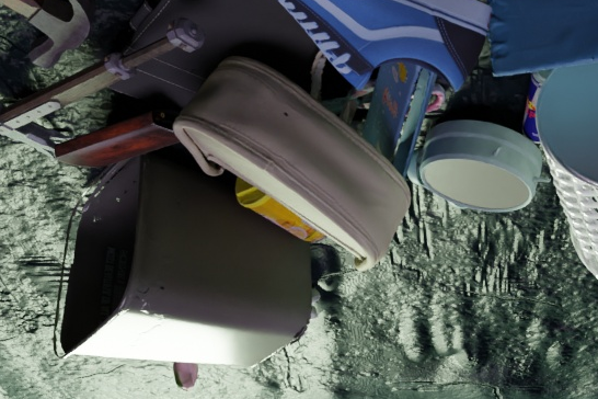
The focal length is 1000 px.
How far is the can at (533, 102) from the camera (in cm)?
97.5
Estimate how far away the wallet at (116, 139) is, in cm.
98.4
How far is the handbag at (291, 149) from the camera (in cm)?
94.9
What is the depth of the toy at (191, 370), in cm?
128.1
